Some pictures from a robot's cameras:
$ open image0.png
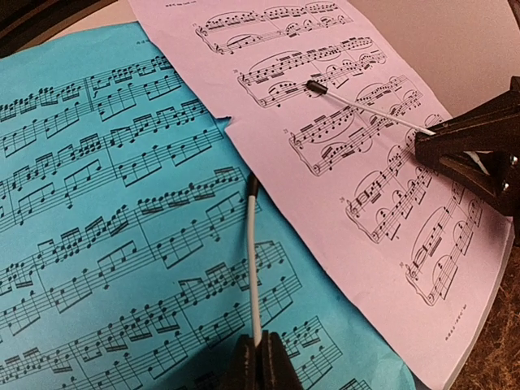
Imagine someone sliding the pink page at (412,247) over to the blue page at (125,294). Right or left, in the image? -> left
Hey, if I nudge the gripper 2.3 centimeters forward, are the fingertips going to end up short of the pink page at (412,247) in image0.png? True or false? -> True.
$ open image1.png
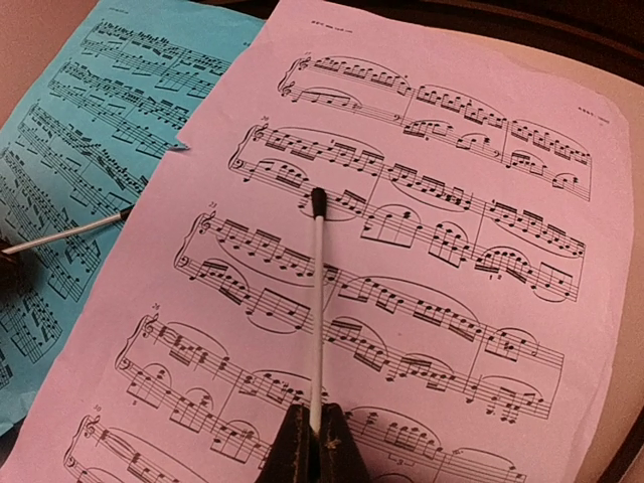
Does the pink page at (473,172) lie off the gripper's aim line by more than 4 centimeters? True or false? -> True.
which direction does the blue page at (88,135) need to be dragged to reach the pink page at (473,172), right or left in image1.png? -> right
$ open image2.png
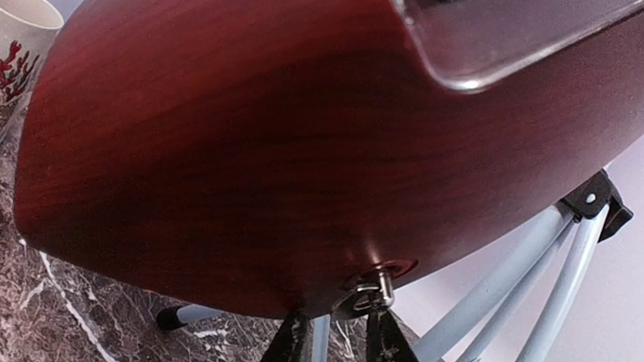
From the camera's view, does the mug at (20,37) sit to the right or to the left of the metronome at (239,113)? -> left
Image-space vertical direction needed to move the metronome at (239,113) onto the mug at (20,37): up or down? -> up
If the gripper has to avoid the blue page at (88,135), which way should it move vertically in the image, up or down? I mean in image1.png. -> down
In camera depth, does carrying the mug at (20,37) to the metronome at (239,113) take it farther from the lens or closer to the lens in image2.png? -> closer
